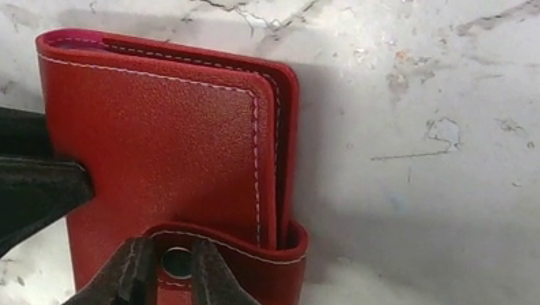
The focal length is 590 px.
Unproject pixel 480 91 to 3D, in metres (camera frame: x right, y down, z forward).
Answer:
(0.041, -0.012, 0.123)

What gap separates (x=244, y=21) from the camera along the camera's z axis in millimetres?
140

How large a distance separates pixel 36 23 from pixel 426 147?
0.117 meters

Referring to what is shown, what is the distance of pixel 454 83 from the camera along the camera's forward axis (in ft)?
0.408

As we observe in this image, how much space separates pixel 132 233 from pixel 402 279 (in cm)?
7.5

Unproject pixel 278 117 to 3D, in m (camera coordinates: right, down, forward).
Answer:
(0.002, -0.008, 0.139)

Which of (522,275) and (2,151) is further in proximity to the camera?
(2,151)

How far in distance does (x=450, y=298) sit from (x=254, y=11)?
8.1 centimetres

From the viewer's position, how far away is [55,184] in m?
0.157

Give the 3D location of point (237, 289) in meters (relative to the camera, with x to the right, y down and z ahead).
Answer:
(-0.006, 0.025, 0.106)

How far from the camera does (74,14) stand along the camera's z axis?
0.164 meters

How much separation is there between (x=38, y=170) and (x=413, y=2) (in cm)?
10.2

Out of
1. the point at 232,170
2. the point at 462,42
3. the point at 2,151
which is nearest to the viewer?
the point at 462,42

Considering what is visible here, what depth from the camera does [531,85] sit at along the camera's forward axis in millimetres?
118

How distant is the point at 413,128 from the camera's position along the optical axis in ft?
0.432

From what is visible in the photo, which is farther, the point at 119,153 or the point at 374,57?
the point at 119,153

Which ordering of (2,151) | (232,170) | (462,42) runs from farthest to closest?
(2,151)
(232,170)
(462,42)

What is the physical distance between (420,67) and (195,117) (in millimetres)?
51

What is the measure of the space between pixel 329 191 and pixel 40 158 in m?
0.080

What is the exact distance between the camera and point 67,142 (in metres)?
0.163

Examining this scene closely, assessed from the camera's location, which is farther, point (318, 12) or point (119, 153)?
point (119, 153)

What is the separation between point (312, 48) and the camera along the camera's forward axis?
0.135 meters

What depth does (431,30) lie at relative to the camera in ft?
0.402
